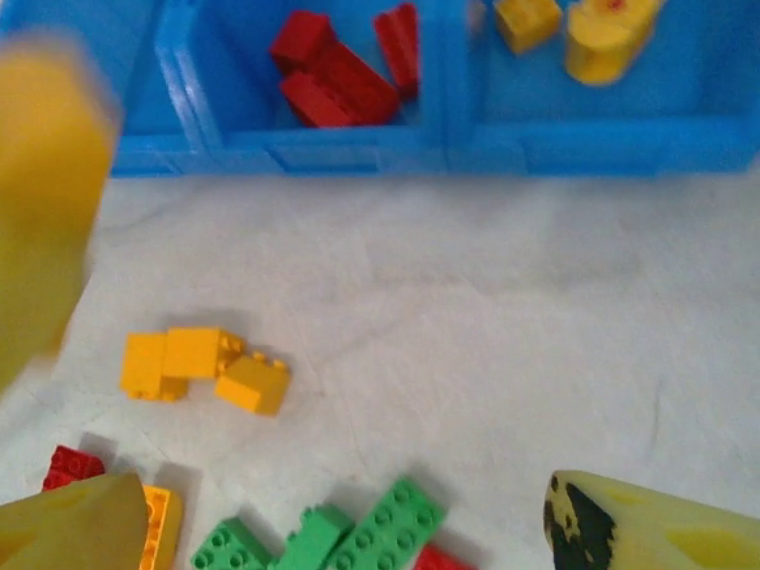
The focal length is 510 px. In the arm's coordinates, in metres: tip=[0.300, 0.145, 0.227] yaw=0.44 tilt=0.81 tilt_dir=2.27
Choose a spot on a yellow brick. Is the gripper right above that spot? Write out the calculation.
Yellow brick: pixel (253, 385)
Spot straight below the gripper: (443, 482)
Error right in the image ≈ -0.106 m
Error up in the image ≈ 0.057 m
Image right, in the arm's axes = (cos(yaw), sin(yaw)) = (cos(0.44), sin(0.44)) = (0.905, 0.426)
Image up, in the arm's axes = (-sin(yaw), cos(yaw)) = (-0.426, 0.905)
Move = error right × image right + error up × image up = -0.106 × (0.905, 0.426) + 0.057 × (-0.426, 0.905) = (-0.120, 0.006) m
New position = tip + move = (0.300, 0.145) + (-0.120, 0.006) = (0.180, 0.151) m
Length of the move = √((-0.120)² + 0.006²) = 0.120 m
Lined up (within 0.02 m)? 0.120 ≥ 0.02, so no
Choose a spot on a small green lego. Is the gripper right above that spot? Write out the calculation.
Small green lego: pixel (404, 519)
Spot straight below the gripper: (443, 482)
Error right in the image ≈ -0.021 m
Error up in the image ≈ -0.018 m
Image right, in the arm's axes = (cos(yaw), sin(yaw)) = (cos(0.44), sin(0.44)) = (0.905, 0.426)
Image up, in the arm's axes = (-sin(yaw), cos(yaw)) = (-0.426, 0.905)
Move = error right × image right + error up × image up = -0.021 × (0.905, 0.426) + (-0.018) × (-0.426, 0.905) = (-0.011, -0.025) m
New position = tip + move = (0.300, 0.145) + (-0.011, -0.025) = (0.289, 0.120) m
Length of the move = √((-0.011)² + (-0.025)²) = 0.027 m
Lined up (within 0.02 m)? 0.027 ≥ 0.02, so no
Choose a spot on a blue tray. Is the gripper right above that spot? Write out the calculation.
Blue tray: pixel (180, 55)
Spot straight below the gripper: (443, 482)
Error right in the image ≈ -0.122 m
Error up in the image ≈ 0.234 m
Image right, in the arm's axes = (cos(yaw), sin(yaw)) = (cos(0.44), sin(0.44)) = (0.905, 0.426)
Image up, in the arm's axes = (-sin(yaw), cos(yaw)) = (-0.426, 0.905)
Move = error right × image right + error up × image up = -0.122 × (0.905, 0.426) + 0.234 × (-0.426, 0.905) = (-0.210, 0.160) m
New position = tip + move = (0.300, 0.145) + (-0.210, 0.160) = (0.090, 0.305) m
Length of the move = √((-0.210)² + 0.160²) = 0.264 m
Lined up (within 0.02 m)? 0.264 ≥ 0.02, so no
